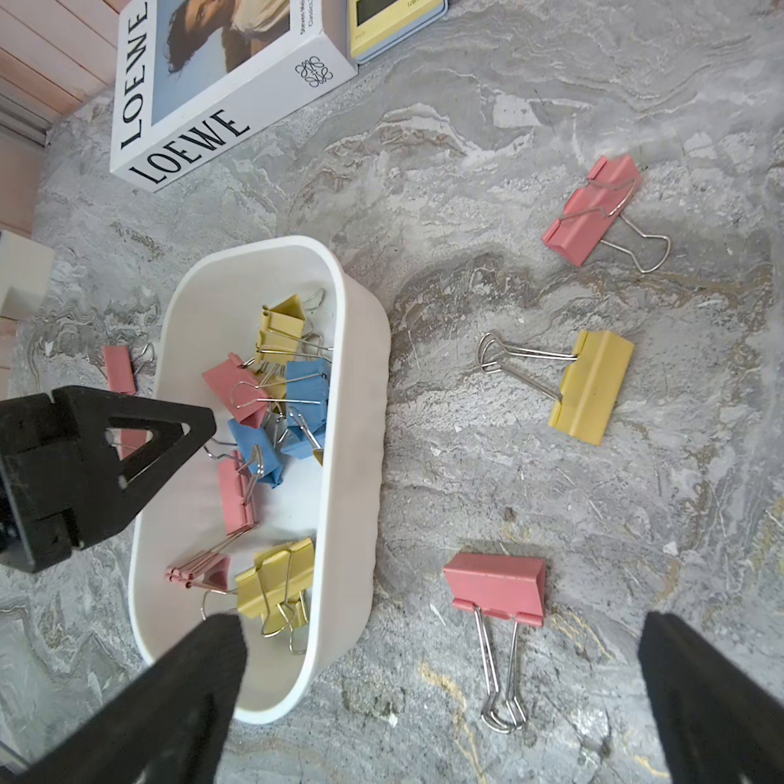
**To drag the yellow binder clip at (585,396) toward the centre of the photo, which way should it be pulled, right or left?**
Left.

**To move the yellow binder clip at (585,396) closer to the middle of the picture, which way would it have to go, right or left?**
Left.

